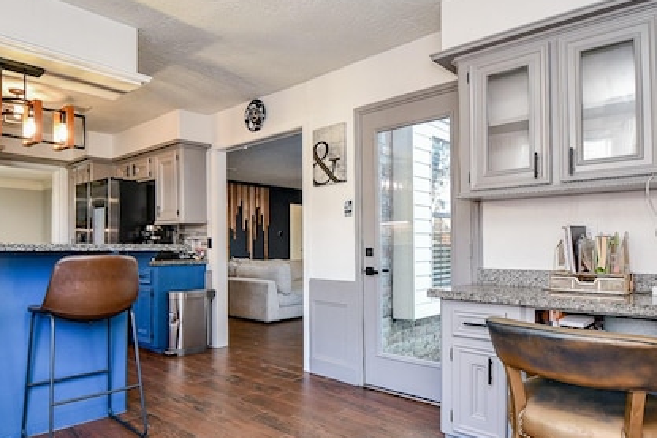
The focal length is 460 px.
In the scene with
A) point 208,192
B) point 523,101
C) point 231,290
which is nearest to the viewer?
point 523,101

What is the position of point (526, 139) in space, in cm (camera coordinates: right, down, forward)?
(107, -43, 263)

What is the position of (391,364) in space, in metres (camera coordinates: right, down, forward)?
(0.45, 1.08, 3.38)

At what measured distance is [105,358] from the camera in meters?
2.78

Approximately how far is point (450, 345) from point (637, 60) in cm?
163

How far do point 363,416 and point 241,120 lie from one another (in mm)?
3158

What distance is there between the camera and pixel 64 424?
2579mm

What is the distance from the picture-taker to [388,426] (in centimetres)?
275

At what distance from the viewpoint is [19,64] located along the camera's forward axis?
9.23 feet

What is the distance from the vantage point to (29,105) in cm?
320

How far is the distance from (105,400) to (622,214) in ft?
10.5

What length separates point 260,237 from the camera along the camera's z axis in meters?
10.1

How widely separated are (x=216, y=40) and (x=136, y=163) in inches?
110

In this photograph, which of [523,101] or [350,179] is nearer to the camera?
[523,101]

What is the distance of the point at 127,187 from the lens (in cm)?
525

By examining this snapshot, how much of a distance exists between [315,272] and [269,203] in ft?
21.6

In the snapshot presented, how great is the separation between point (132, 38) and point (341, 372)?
9.59 feet

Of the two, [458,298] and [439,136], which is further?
[439,136]

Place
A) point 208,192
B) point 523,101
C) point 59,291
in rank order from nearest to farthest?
1. point 59,291
2. point 523,101
3. point 208,192

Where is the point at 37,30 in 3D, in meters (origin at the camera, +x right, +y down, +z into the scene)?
(-1.75, -1.12, 2.65)

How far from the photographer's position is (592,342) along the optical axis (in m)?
1.55

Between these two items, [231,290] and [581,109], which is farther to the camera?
[231,290]

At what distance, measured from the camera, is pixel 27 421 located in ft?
7.91
